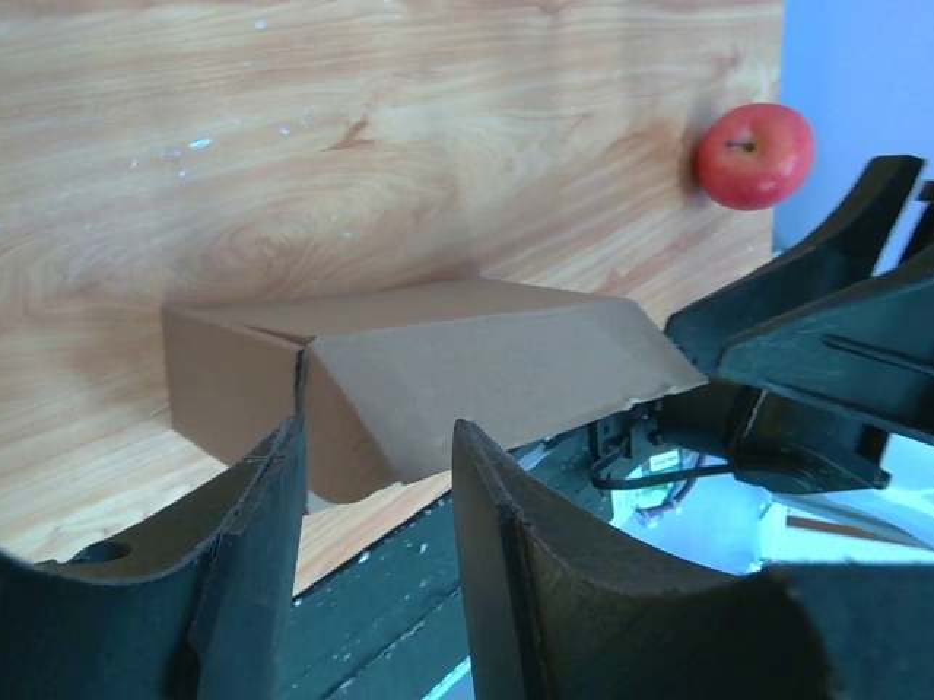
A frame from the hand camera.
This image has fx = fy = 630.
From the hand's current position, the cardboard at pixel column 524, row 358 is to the right.
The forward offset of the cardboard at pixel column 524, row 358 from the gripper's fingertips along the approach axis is 5.1 centimeters.
